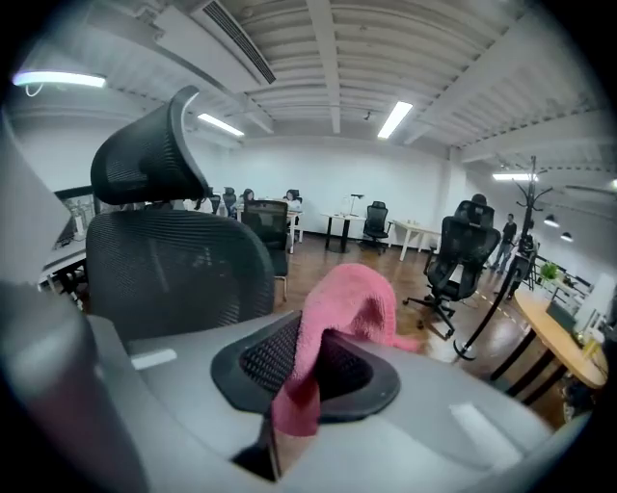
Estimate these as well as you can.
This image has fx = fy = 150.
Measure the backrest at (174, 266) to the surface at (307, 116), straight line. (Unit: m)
3.88 metres
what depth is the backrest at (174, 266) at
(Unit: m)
0.12 metres
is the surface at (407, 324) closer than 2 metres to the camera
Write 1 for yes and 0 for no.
1
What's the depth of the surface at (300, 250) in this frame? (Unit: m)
2.79 metres
